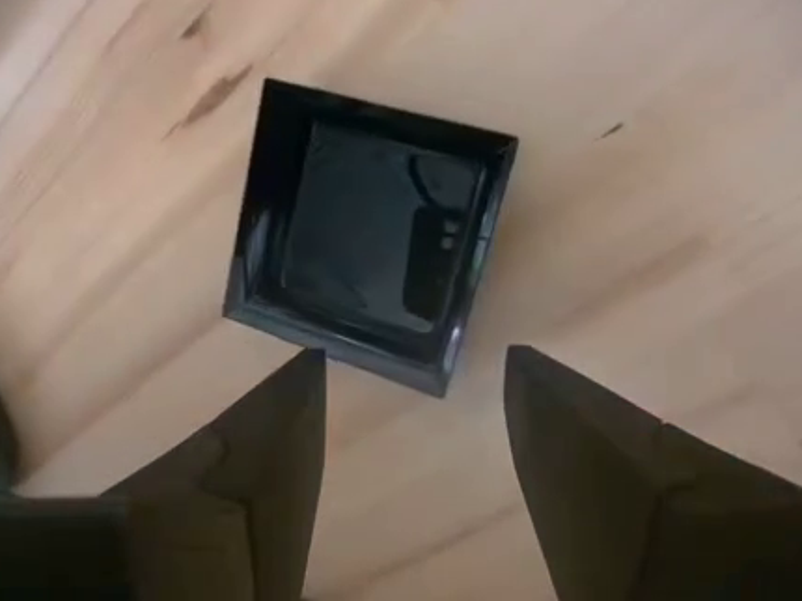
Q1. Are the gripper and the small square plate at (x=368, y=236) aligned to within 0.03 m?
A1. Yes.

